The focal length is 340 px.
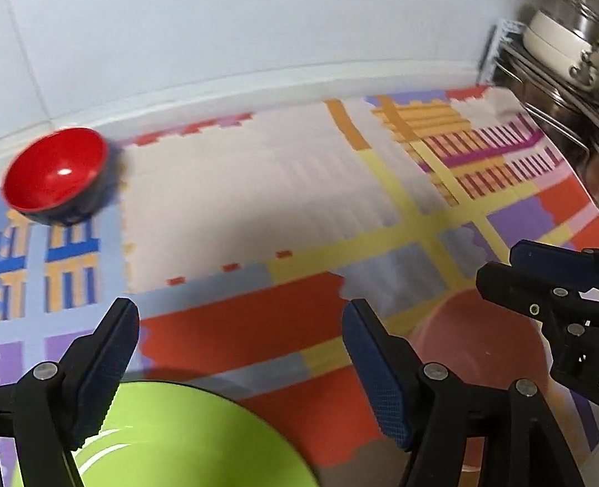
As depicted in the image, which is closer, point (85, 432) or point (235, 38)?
point (85, 432)

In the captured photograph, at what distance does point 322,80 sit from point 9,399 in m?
0.456

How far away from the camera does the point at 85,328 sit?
0.238 metres

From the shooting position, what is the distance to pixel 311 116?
0.417 meters

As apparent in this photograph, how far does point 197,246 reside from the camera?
0.300 metres

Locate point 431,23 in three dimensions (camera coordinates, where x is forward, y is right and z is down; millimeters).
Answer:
(419, 219, -326)

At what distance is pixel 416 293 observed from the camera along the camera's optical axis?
0.298 meters

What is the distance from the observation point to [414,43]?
44.0 cm

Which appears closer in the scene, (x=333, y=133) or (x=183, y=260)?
(x=183, y=260)

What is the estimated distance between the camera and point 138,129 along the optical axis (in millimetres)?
356

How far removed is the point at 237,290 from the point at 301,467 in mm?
152

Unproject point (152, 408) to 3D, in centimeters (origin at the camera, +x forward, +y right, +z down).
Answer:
(19.6, -9.4, 11.4)

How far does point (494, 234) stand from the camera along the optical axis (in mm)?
351

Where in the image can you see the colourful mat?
(300, 192)

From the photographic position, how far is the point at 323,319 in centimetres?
27.5

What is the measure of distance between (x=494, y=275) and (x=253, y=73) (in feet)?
1.176

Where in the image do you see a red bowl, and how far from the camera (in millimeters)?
(55,176), 294 millimeters

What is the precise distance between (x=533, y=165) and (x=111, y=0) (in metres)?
0.611

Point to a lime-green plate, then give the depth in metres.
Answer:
[177,471], 0.185 metres

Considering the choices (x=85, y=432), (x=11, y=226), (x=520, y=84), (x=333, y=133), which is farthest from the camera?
(x=520, y=84)
